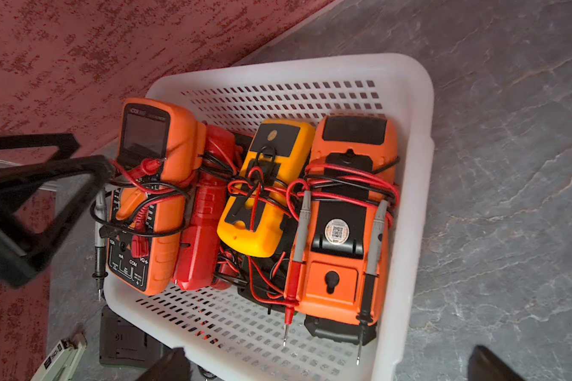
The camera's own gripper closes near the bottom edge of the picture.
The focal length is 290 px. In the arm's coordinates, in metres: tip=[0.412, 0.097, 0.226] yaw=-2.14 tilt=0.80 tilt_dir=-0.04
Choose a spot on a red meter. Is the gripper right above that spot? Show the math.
Red meter: pixel (203, 217)
Where the gripper would land: (401, 317)
Error right in the picture ~ -0.211 m
Error up in the picture ~ 0.077 m
Picture right, in the arm's axes = (cos(yaw), sin(yaw)) = (cos(-2.14), sin(-2.14)) = (-0.539, -0.842)
Picture up, in the arm's axes = (-sin(yaw), cos(yaw)) = (0.842, -0.539)
Move = error right * picture right + error up * picture up = -0.211 * (-0.539, -0.842) + 0.077 * (0.842, -0.539) = (0.179, 0.136) m
Target = tip + move = (0.412, 0.097) + (0.179, 0.136) = (0.591, 0.233) m
Length of the move = sqrt(0.179**2 + 0.136**2) = 0.225 m
Lined up (within 0.02 m)? 0.225 >= 0.02, so no
